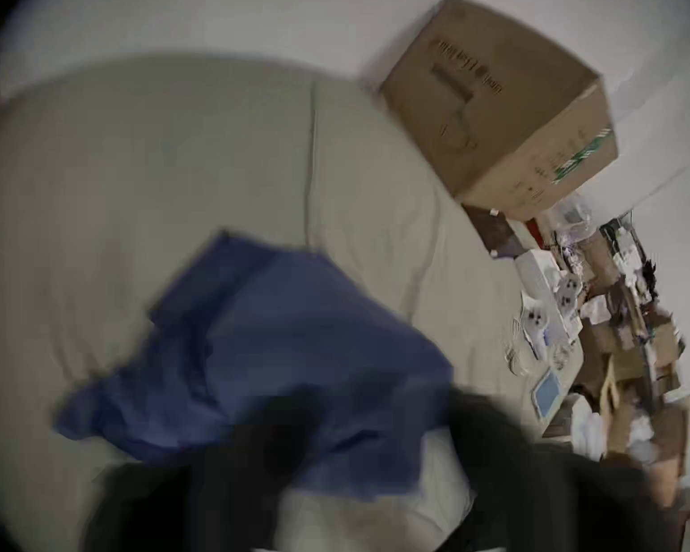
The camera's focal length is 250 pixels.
<question>How far apart are the point at (518, 410) and the point at (253, 135) in real space, point to point?
A) 100.9 cm
B) 69.0 cm
C) 147.7 cm
D) 47.1 cm</question>
<answer>B) 69.0 cm</answer>
<question>Which sits in front relative to the camera, the point at (263, 240) or the point at (302, 121)?
A) the point at (302, 121)
B) the point at (263, 240)</question>
<answer>B) the point at (263, 240)</answer>
<question>Does the camera see the point at (336, 168) at a greater distance than the point at (504, 226)?
A) Yes
B) No</question>
<answer>B) No</answer>
<question>I need to know: is the point at (518, 410) nearer the camera than the point at (428, 473) is?
A) No
B) Yes</question>
<answer>A) No</answer>
